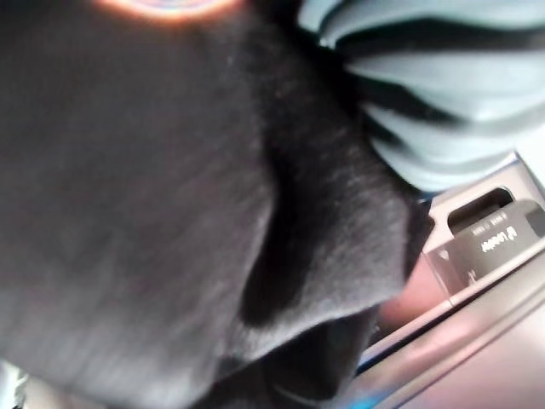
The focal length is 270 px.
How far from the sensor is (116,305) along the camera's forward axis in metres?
0.068

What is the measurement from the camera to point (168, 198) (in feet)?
0.244

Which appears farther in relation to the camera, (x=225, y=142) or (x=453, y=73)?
(x=225, y=142)

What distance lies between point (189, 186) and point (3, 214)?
41 millimetres

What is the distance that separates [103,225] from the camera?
2.68 inches

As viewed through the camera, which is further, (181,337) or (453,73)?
(181,337)

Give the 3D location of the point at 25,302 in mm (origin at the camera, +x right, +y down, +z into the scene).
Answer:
(-58, 19, 61)

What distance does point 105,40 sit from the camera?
0.070 m

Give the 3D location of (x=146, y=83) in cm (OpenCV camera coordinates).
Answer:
(-3.6, -3.7, 7.3)

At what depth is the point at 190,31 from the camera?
7.8 centimetres

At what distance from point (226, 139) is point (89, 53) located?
0.130 ft

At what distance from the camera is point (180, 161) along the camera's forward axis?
76 millimetres

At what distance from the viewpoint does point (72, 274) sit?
6.5cm

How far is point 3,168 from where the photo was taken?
0.061m

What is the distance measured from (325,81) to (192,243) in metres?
0.063

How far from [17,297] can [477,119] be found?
0.112 metres

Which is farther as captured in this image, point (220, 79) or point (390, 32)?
point (220, 79)

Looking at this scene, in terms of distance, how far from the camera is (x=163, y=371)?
75 millimetres

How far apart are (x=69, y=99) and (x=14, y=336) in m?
0.058

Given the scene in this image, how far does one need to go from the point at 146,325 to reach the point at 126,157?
0.045 m

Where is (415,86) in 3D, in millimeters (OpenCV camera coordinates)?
(31, -30, 60)
